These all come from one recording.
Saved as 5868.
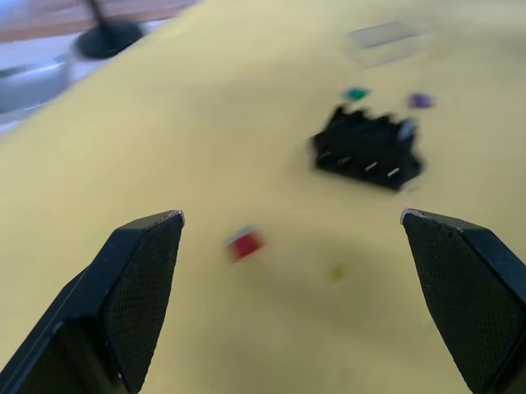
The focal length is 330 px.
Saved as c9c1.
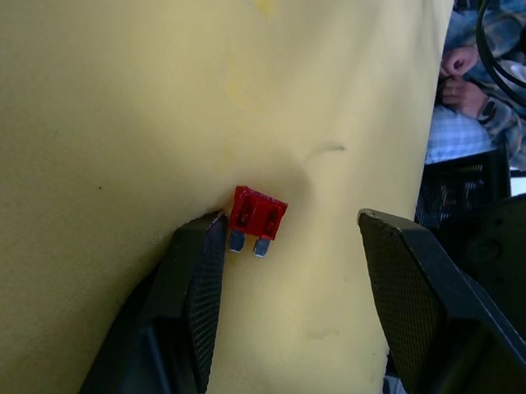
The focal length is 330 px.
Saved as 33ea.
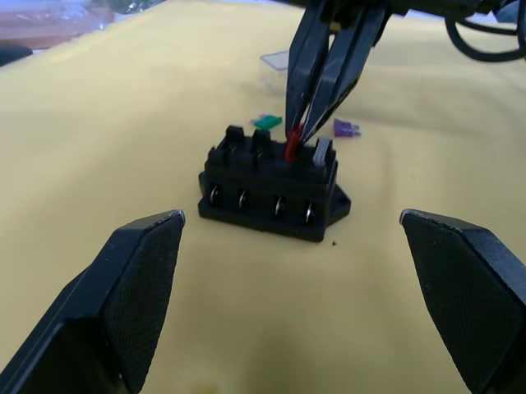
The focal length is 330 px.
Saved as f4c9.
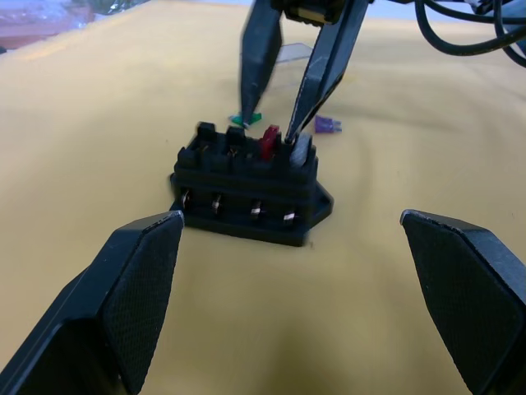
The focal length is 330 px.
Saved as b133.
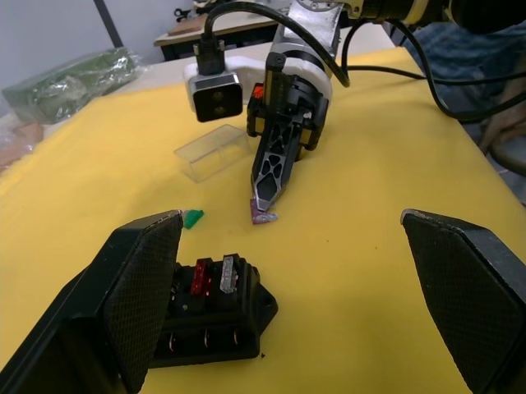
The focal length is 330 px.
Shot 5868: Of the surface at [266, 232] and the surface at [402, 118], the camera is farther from the surface at [402, 118].
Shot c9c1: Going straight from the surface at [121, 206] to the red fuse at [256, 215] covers 3.8 centimetres.
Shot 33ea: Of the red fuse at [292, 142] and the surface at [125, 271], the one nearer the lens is the surface at [125, 271].
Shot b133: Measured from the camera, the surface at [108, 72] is 68.4 centimetres away.
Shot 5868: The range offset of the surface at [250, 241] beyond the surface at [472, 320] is 13.0 centimetres.
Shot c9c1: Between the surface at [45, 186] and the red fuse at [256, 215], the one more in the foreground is the surface at [45, 186].
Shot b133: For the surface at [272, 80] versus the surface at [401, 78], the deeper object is the surface at [401, 78].
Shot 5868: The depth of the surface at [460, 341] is 7.3 centimetres.
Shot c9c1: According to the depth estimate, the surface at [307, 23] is 12.8 centimetres from the camera.
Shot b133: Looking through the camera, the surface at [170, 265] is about 9.1 centimetres away.
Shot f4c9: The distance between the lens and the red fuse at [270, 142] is 14.6 centimetres.
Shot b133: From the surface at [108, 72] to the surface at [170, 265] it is 72.3 centimetres.
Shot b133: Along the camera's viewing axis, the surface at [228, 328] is 15.0 centimetres out.
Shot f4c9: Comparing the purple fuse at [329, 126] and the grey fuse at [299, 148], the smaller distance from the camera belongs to the grey fuse.
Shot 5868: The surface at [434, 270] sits 8.5 centimetres from the camera.
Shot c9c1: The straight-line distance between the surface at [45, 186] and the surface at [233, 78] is 5.8 centimetres.
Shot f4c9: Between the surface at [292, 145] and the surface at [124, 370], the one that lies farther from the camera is the surface at [292, 145].
